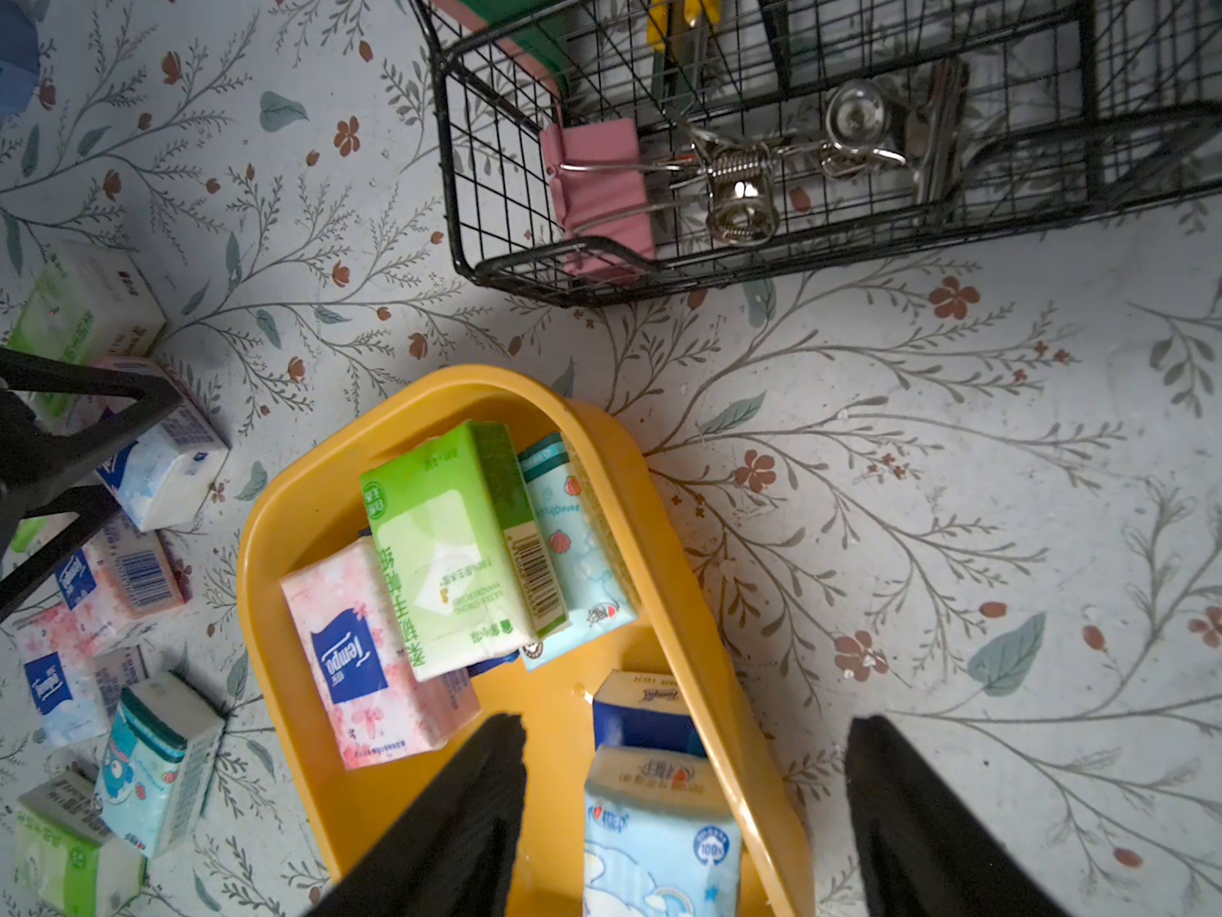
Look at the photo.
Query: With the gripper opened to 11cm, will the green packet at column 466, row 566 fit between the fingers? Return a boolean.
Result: true
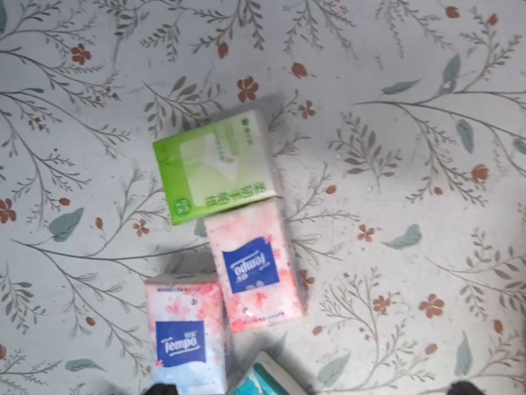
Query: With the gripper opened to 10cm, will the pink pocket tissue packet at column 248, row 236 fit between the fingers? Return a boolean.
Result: true
